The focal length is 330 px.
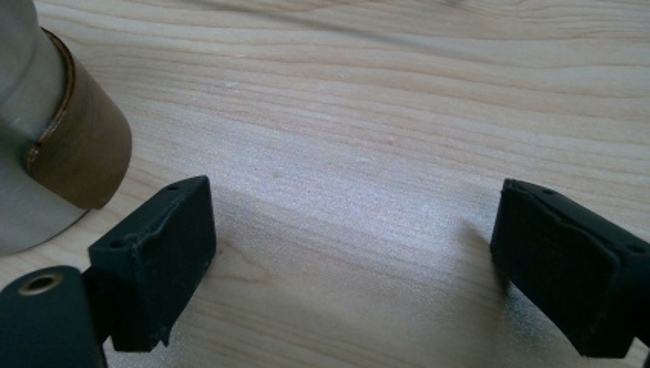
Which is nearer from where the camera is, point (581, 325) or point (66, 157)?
point (581, 325)

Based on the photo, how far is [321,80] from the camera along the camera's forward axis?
0.129 m

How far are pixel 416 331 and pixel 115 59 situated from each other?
0.149 m

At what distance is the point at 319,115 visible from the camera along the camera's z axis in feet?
0.398

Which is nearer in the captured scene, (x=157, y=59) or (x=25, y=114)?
(x=25, y=114)

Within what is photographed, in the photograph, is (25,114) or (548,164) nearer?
(25,114)

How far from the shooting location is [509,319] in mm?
90

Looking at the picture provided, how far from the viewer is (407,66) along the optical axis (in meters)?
0.132

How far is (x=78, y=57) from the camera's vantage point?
0.135 meters

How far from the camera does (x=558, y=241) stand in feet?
0.220

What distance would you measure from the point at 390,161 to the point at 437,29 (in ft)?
0.231

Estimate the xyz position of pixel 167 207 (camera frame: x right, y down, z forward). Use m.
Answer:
(-0.033, 0.005, 0.070)

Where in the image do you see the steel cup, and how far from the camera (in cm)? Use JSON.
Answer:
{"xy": [46, 146], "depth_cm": 8.2}

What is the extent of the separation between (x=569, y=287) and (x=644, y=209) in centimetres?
6.7

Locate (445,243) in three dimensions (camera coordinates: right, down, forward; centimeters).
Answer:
(3.6, 1.8, 10.0)

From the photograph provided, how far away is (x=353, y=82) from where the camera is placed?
0.422ft

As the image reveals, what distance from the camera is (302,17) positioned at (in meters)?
0.145

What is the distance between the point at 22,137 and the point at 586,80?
0.183 m
